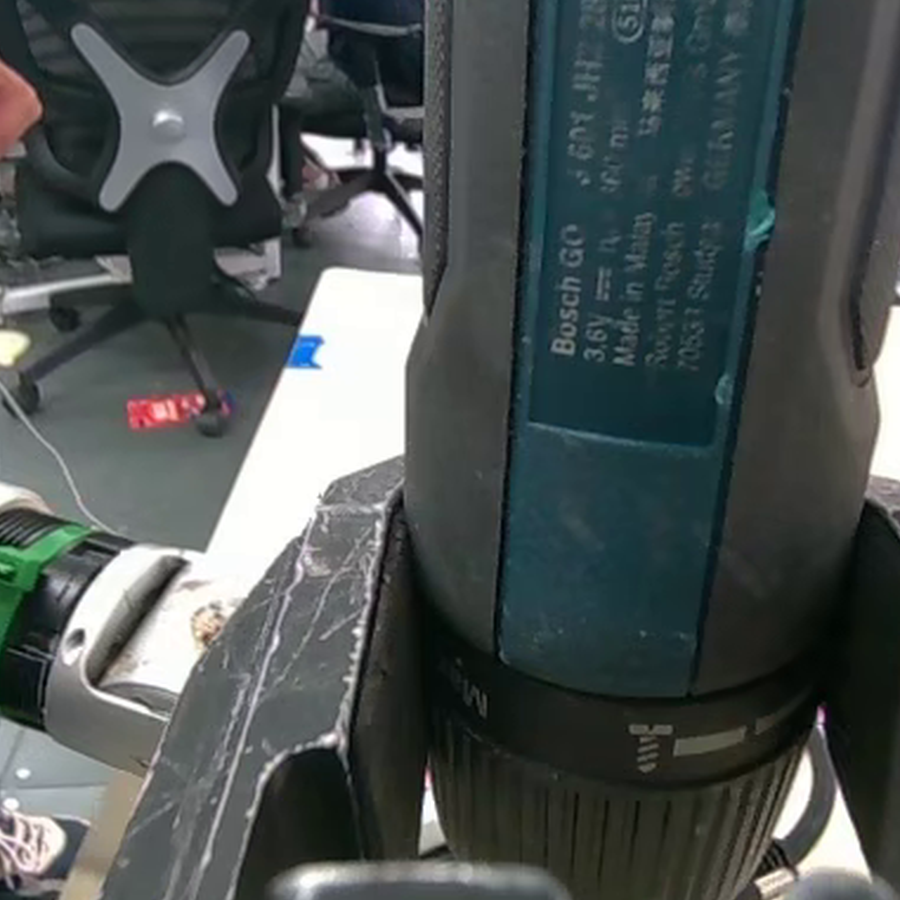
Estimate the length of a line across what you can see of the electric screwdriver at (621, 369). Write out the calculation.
Physical size ≈ 3.2 cm
Opposite edges: (412, 360), (870, 380)
Size in the image = √((870 − 412)² + (380 − 360)²) = 458 px
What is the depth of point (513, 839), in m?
0.08
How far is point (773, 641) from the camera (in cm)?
7.1
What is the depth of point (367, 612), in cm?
6.3
